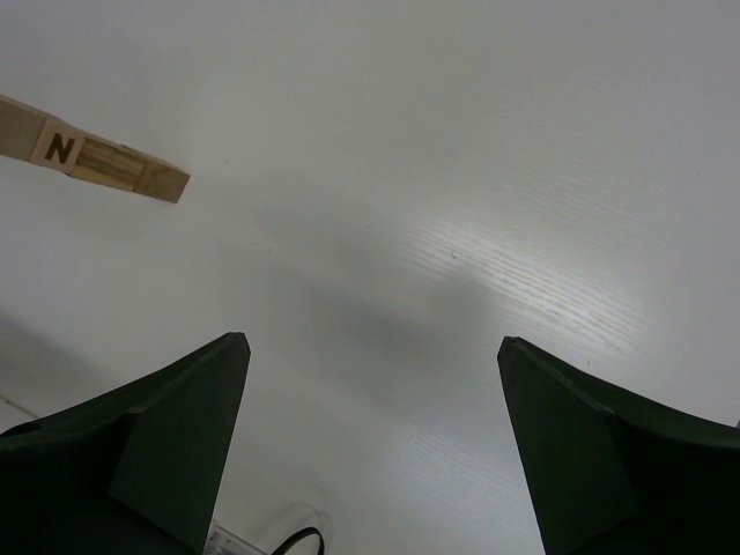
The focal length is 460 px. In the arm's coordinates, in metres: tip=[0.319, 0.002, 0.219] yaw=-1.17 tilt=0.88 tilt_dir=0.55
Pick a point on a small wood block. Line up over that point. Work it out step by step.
Small wood block: pixel (60, 141)
Spot straight below the gripper: (422, 312)
Error right in the picture ~ -0.219 m
Error up in the picture ~ 0.116 m
Picture right, in the arm's axes = (cos(yaw), sin(yaw)) = (cos(-1.17), sin(-1.17)) = (0.390, -0.921)
Picture up, in the arm's axes = (-sin(yaw), cos(yaw)) = (0.921, 0.390)
Move = error right * picture right + error up * picture up = -0.219 * (0.390, -0.921) + 0.116 * (0.921, 0.390) = (0.021, 0.247) m
New position = tip + move = (0.319, 0.002) + (0.021, 0.247) = (0.340, 0.249) m
Length of the move = sqrt(0.021**2 + 0.247**2) = 0.248 m
Lined up to begin with (within 0.02 m)? 0.248 >= 0.02, so no
